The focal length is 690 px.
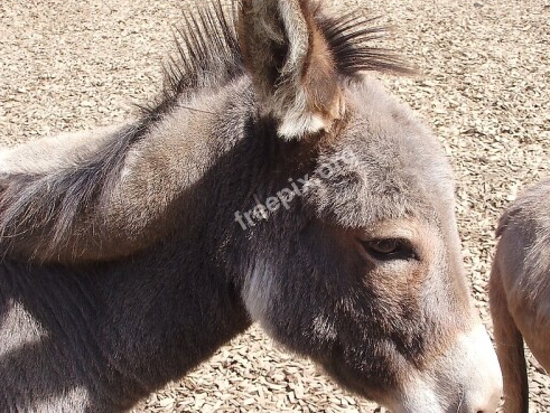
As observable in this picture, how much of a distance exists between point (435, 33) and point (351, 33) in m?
6.73

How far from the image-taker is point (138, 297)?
6.15 ft

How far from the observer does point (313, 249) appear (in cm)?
173

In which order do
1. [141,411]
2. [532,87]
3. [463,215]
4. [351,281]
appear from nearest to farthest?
[351,281]
[141,411]
[463,215]
[532,87]

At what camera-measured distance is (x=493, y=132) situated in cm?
588

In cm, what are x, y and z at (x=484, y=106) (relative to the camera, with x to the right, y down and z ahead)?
(195, -93, 635)

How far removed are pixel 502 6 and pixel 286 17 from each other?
8.58m

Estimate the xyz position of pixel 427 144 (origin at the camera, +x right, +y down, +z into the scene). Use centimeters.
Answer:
(40, -16, 180)

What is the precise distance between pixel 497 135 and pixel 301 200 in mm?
4529

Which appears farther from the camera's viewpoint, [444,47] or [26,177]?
[444,47]

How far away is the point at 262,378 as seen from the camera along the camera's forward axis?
370 cm

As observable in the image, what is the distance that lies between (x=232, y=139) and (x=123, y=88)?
548cm

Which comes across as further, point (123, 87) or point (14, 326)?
point (123, 87)

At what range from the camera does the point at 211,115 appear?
6.00 feet

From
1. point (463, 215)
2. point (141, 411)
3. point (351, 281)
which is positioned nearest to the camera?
point (351, 281)

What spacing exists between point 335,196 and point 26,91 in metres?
6.07

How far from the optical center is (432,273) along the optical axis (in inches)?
66.9

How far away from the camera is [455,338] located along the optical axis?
5.51 ft

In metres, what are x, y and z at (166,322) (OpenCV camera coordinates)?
(-0.29, 0.31, 1.87)

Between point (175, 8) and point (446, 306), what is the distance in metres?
8.45

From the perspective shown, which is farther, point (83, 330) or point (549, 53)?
point (549, 53)

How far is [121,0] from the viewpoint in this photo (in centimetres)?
988

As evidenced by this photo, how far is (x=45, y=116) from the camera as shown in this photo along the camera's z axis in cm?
646
